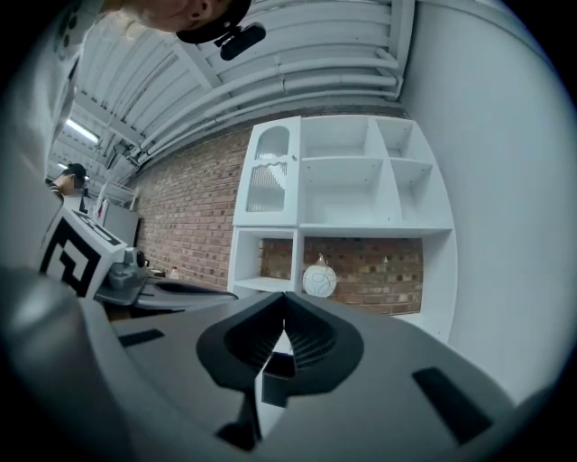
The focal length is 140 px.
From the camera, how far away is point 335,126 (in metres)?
0.677

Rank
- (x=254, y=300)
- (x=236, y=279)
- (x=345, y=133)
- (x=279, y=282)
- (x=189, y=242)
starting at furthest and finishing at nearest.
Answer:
(x=189, y=242) > (x=345, y=133) > (x=279, y=282) > (x=236, y=279) > (x=254, y=300)

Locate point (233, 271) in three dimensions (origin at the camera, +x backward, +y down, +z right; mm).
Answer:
(-564, 198, -233)

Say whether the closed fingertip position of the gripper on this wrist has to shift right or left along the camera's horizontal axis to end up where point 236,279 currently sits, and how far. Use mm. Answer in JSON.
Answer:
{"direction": "left", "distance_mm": 221}

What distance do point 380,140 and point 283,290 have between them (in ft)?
2.701

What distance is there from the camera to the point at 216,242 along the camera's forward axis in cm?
99.7

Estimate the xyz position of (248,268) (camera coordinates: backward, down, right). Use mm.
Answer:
(-674, 218, -199)

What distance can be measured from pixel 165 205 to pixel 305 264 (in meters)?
1.763

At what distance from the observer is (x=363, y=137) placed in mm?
704

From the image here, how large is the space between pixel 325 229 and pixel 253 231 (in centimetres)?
31.1

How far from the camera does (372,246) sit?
2.332 feet

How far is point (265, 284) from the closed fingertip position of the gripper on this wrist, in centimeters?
50.5

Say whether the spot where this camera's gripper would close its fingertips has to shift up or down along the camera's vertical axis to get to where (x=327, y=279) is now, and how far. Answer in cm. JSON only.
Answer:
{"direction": "down", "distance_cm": 13.9}

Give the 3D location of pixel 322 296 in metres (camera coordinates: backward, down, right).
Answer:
(-0.463, 0.259, 0.132)

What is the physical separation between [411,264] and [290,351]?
794 mm

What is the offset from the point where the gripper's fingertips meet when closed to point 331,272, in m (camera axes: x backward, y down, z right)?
(-0.382, 0.120, 0.176)

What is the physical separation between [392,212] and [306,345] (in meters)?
0.602

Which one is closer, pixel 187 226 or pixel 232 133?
pixel 187 226

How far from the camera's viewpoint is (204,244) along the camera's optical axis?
102.9 centimetres

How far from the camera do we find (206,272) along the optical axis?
96.4cm

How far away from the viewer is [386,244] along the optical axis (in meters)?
0.691

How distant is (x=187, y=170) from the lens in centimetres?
136.0

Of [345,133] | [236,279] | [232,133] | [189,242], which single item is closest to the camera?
[236,279]

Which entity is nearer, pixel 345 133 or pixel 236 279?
pixel 236 279

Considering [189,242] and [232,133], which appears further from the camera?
[232,133]

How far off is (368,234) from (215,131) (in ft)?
6.439

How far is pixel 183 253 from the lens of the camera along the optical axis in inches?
42.48
